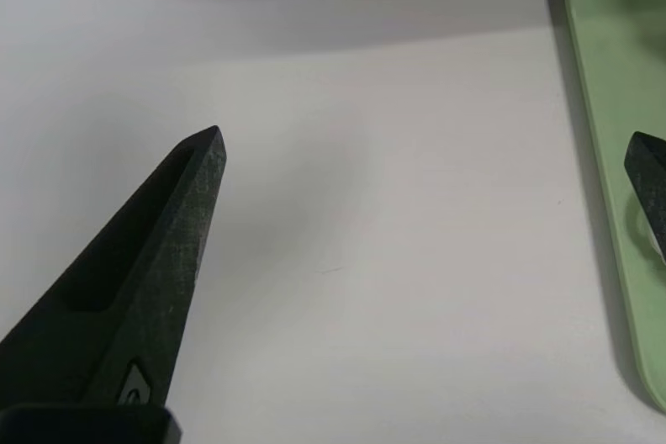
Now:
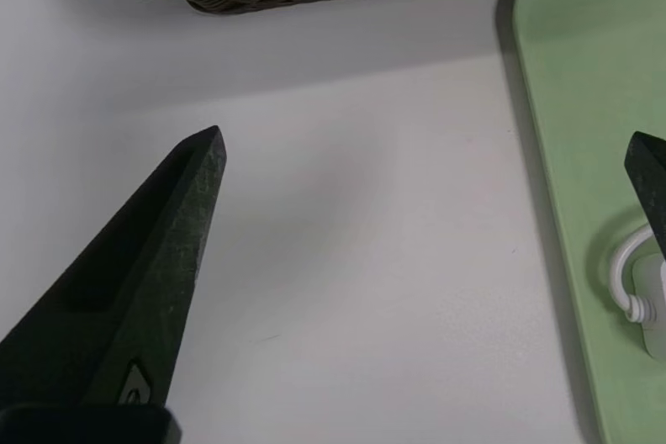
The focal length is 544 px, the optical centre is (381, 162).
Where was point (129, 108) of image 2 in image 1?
[209, 59]
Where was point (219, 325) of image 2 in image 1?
[287, 256]
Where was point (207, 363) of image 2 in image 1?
[275, 289]
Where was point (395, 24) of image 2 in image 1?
out of view
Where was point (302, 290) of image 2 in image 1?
[364, 228]
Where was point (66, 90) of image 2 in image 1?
[151, 40]
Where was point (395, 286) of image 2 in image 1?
[450, 228]
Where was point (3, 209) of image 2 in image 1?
[90, 144]
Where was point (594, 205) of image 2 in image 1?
hidden
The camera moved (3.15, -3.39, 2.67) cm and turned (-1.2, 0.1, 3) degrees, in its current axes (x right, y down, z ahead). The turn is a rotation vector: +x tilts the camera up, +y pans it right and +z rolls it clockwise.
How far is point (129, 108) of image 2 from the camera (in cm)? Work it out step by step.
In image 1: (209, 59)
Lens distortion: small
Without the rotation = (209, 59) rotated by (1.2, -0.1, -3) degrees = (202, 56)
Parallax in x = 202 - 129 = 73 px
Pixels from centre = 202 - 381 = -179 px
Depth = (focal length * move right - pixels from centre * move ahead) / parallax = (544 * 3.15 - (-179) * 2.67) / 73 = (1713.6 - (-477.93)) / 73 = 2191.53 / 73 = 30.0 cm
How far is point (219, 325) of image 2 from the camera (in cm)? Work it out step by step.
In image 1: (287, 256)
Lens distortion: small
Without the rotation = (287, 256) rotated by (1.2, -0.1, -3) degrees = (291, 249)
Parallax in y = 249 - 325 = -76 px
Pixels from centre = 249 - 162 = 87 px
Depth = (focal length * move down - pixels from centre * move ahead) / parallax = (544 * (-3.39) - 87 * 2.67) / (-76) = (-1844.16 - 232.29) / (-76) = -2076.45 / (-76) = 27.3 cm
